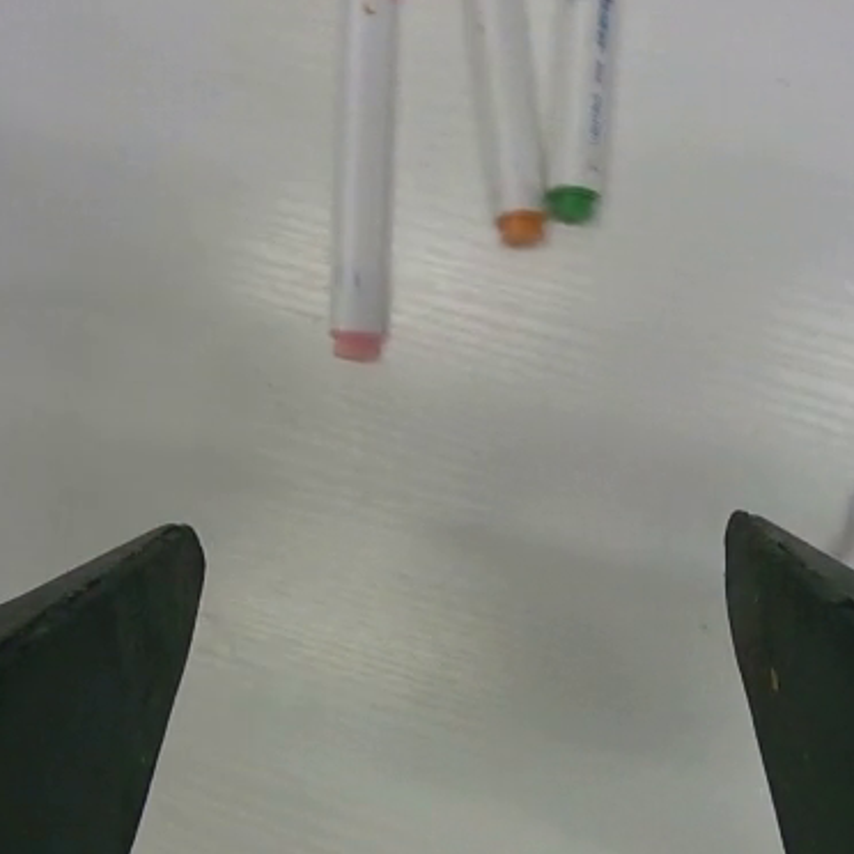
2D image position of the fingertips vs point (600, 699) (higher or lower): higher
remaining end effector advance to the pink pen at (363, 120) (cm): 12.5
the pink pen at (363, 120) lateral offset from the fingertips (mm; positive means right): -26
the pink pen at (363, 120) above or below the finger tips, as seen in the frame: above
